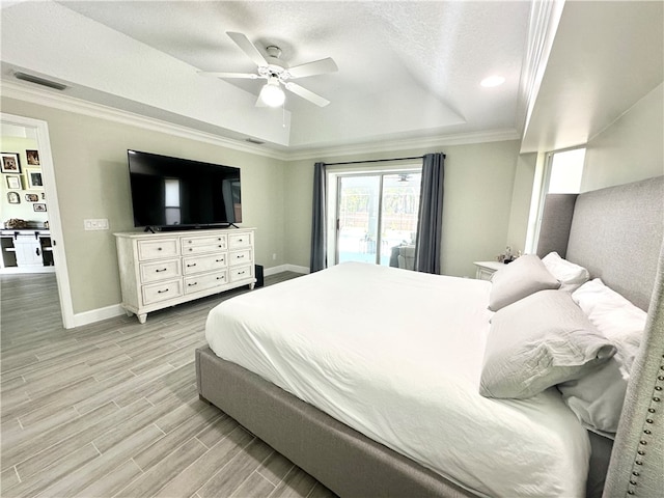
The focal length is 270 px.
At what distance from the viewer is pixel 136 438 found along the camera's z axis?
162 centimetres

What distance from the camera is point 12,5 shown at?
2.02 meters

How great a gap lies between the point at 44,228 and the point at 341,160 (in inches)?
250

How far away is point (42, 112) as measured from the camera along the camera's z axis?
262cm

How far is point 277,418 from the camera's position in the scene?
1438 millimetres

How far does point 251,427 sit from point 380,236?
12.4 feet

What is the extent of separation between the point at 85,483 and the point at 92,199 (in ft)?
9.30

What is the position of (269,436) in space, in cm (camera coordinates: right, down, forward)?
(-36, 106, 151)

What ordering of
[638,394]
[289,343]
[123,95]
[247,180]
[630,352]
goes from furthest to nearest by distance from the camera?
[247,180]
[123,95]
[289,343]
[630,352]
[638,394]

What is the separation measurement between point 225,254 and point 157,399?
7.47ft

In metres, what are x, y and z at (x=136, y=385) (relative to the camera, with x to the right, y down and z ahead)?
(-1.53, 1.06, 2.07)

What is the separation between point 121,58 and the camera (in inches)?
102

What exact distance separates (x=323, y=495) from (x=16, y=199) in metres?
8.14

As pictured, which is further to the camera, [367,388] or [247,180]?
[247,180]

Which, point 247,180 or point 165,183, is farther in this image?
point 247,180

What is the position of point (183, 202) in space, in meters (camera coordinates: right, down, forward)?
(-1.98, -0.61, 3.53)

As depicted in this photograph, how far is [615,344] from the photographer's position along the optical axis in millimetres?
952

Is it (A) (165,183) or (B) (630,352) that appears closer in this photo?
(B) (630,352)

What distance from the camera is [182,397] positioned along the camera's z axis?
1.95 m

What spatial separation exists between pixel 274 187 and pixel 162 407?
424cm

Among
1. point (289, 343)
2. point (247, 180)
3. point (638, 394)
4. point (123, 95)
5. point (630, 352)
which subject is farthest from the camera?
point (247, 180)

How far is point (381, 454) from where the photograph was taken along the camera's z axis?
3.64 ft

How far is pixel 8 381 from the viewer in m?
2.08
